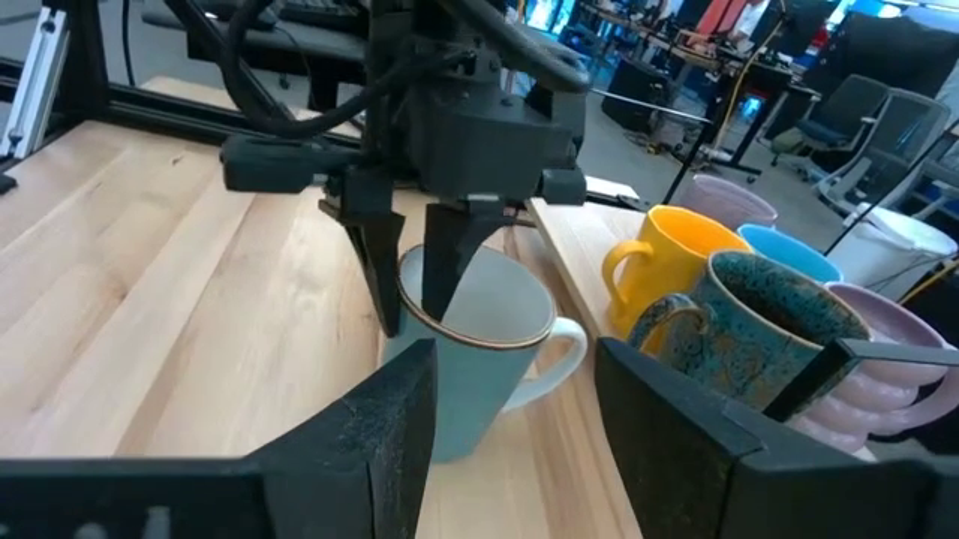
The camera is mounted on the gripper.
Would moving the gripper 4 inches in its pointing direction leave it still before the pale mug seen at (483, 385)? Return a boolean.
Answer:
True
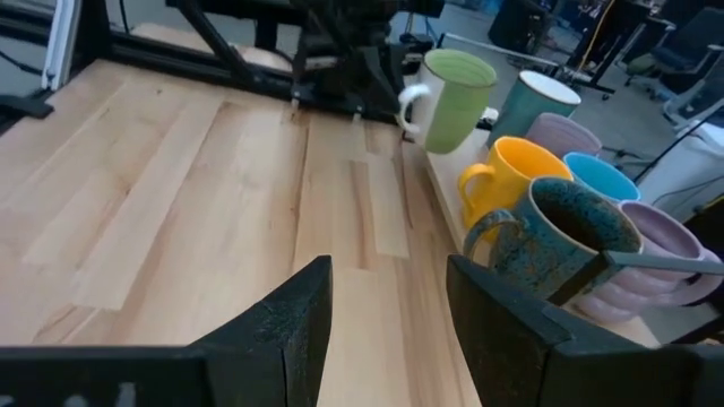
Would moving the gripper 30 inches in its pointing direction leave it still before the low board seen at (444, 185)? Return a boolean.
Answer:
False
